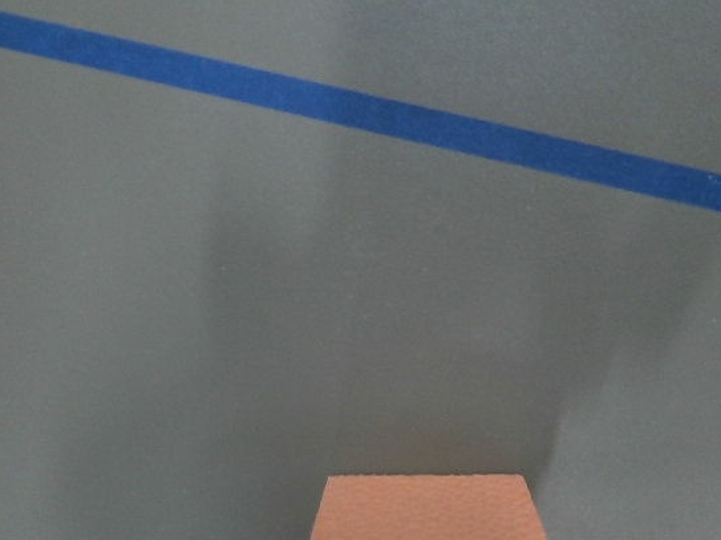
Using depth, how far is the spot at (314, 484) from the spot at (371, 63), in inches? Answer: About 5.1 inches
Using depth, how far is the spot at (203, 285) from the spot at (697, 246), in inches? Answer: About 5.7 inches
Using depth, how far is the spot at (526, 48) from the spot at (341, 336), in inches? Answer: About 3.9 inches
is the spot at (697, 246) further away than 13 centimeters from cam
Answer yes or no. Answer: Yes
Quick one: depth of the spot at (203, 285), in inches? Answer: About 7.4 inches
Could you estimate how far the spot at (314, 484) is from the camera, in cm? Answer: About 19.3 centimeters
